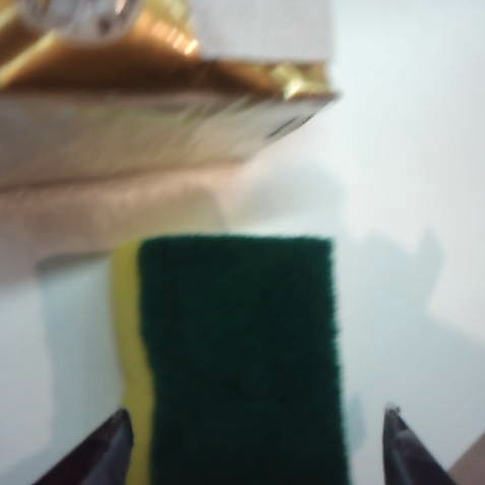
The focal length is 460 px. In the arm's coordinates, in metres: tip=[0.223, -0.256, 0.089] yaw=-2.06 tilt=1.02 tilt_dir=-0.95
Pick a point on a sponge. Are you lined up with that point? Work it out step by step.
Sponge: at (237, 353)
Going straight down, the gripper lands at: (167, 421)
Offset right in the picture: about 0.016 m
Offset up in the picture: about 0.020 m
Picture right, in the arm's axes = (cos(yaw), sin(yaw)) = (cos(-2.06), sin(-2.06)) = (-0.470, -0.883)
Picture up, in the arm's axes = (-sin(yaw), cos(yaw)) = (0.883, -0.470)
Move = offset right * picture right + offset up * picture up = 0.016 * (-0.470, -0.883) + 0.020 * (0.883, -0.470) = (0.010, -0.024) m
New position = tip + move = (0.223, -0.256) + (0.010, -0.024) = (0.233, -0.280) m
Length of the move = sqrt(0.010^2 + (-0.024)^2) = 0.026 m
Lined up (within 0.02 m)? 0.026 >= 0.02, so no
